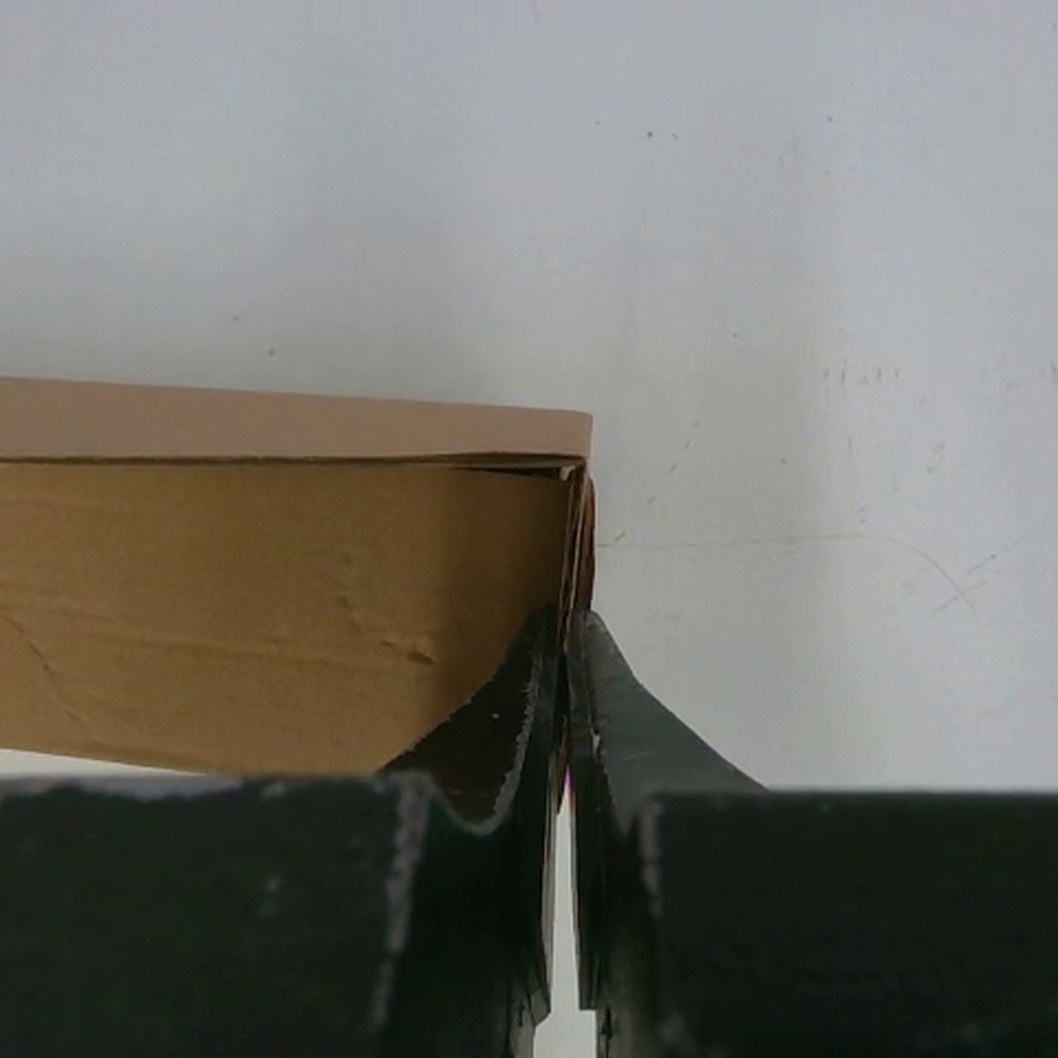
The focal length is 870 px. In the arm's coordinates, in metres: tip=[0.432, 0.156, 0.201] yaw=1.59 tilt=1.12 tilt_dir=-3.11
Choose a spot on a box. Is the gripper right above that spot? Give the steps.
Box: pixel (142, 574)
Going straight down, the gripper lands at: (588, 688)
Error right in the image ≈ -0.075 m
Error up in the image ≈ 0.011 m
Image right, in the arm's axes = (cos(yaw), sin(yaw)) = (cos(1.59), sin(1.59)) = (-0.019, 1.000)
Image up, in the arm's axes = (-sin(yaw), cos(yaw)) = (-1.000, -0.019)
Move = error right × image right + error up × image up = -0.075 × (-0.019, 1.000) + 0.011 × (-1.000, -0.019) = (-0.010, -0.075) m
Target = tip + move = (0.432, 0.156) + (-0.010, -0.075) = (0.422, 0.081) m
Length of the move = √((-0.010)² + (-0.075)²) = 0.076 m
Lined up (within 0.02 m)? 0.076 ≥ 0.02, so no
